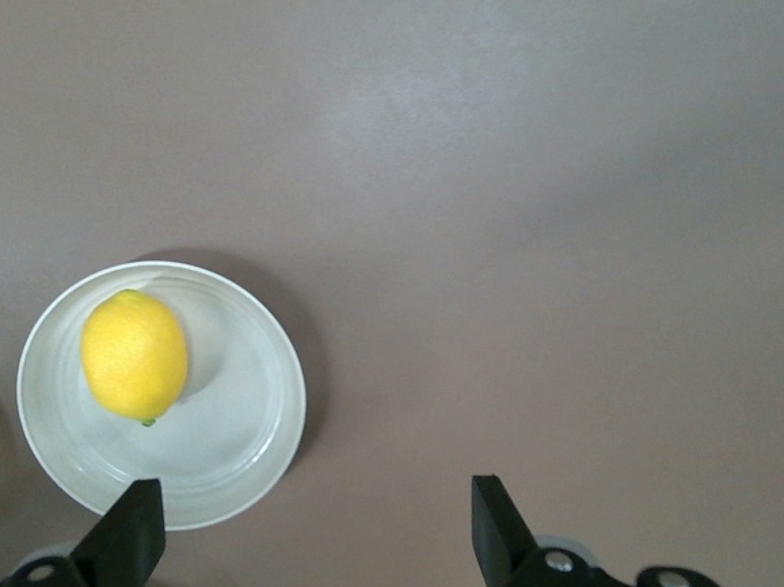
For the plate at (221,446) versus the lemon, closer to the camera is the lemon.
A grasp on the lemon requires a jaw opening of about 8 cm.
